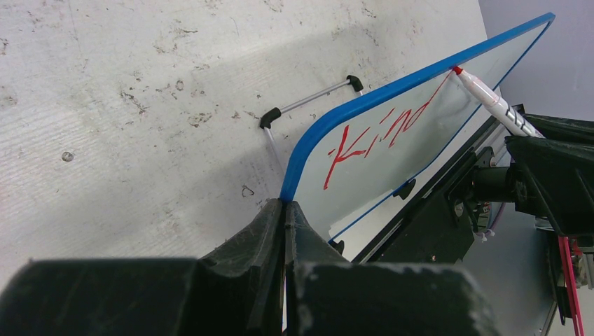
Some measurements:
The correct sideways move for the gripper to avoid the red lettering at pixel 341,157 is to the left.
The horizontal direction the whiteboard at pixel 376,140 must move in the image to reach the white marker at pixel 520,127 is right.
The horizontal direction the white marker at pixel 520,127 must move in the image to reach the red word at pixel 407,119 is left.
